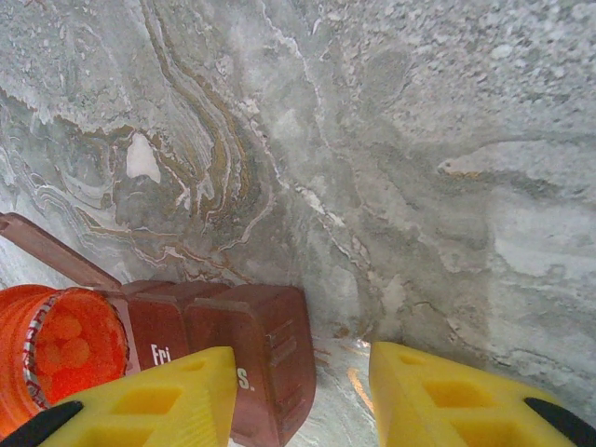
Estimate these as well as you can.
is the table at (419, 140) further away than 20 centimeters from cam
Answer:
No.
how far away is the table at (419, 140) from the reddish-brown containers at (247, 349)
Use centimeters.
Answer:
Approximately 7 centimeters.
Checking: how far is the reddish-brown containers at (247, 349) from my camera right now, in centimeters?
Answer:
Approximately 9 centimeters.
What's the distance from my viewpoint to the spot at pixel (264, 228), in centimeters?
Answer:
Approximately 11 centimeters.
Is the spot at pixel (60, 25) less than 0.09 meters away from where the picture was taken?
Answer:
No.
